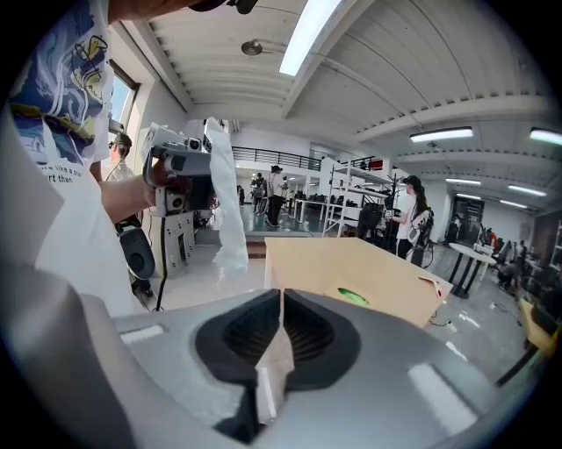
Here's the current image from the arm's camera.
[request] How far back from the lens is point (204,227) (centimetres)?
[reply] Maybe 267.7 cm.
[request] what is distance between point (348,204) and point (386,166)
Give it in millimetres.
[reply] The distance is about 2125 mm.
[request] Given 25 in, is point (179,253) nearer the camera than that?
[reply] nope
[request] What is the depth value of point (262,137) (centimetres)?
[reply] Looks like 471.8 cm.
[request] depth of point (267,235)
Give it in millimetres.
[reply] It's about 2815 mm away.
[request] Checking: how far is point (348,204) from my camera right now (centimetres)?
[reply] Around 267.1 cm.
